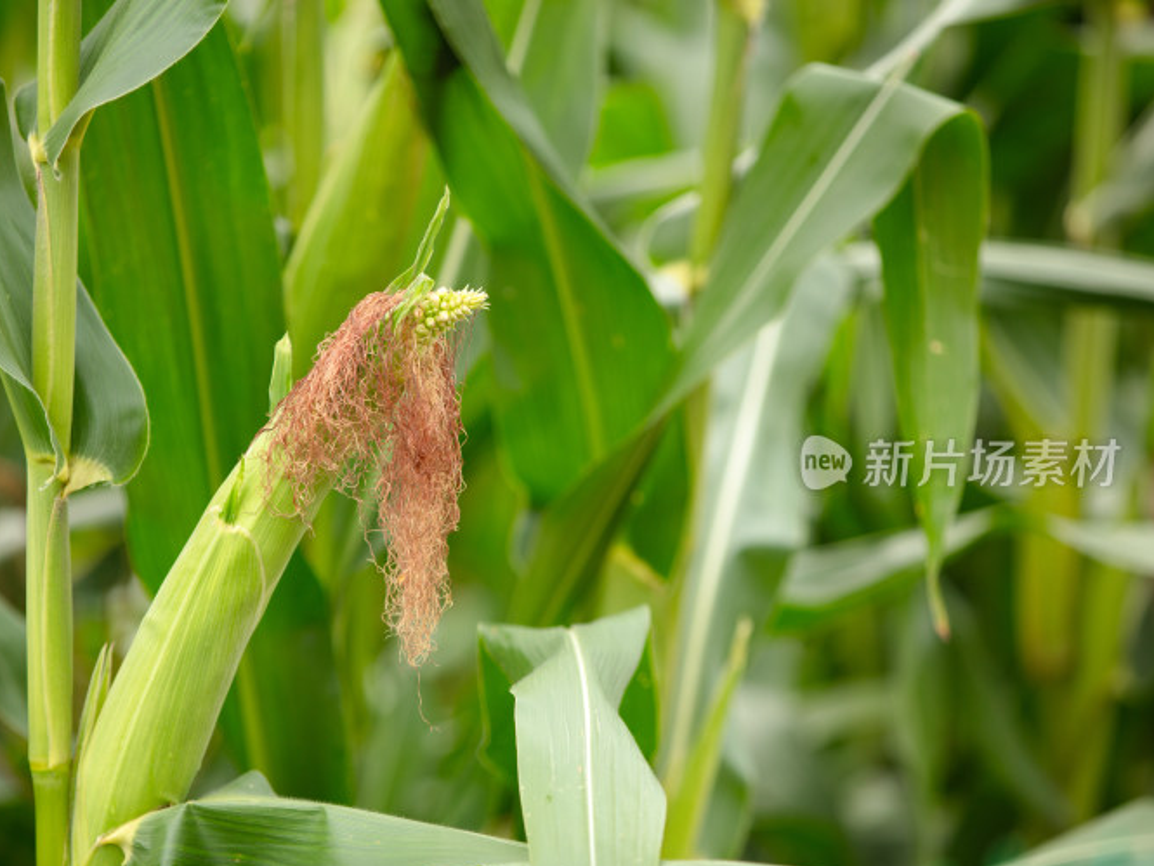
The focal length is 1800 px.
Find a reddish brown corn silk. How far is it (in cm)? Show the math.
Position in the image: (387, 443)
Opposite edges: (373, 294), (412, 662)
Apparent size = √((412 - 373)² + (662 - 294)²) = 370 px
True size ≈ 13.2 cm
Distance = focal length · true size / apparent size = 1800 · 13.2 / 370 = 64.2 cm
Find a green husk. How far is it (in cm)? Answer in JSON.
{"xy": [181, 674], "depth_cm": 64.1}
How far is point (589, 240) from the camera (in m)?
0.83
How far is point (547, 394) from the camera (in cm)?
89.7
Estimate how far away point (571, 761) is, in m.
0.65
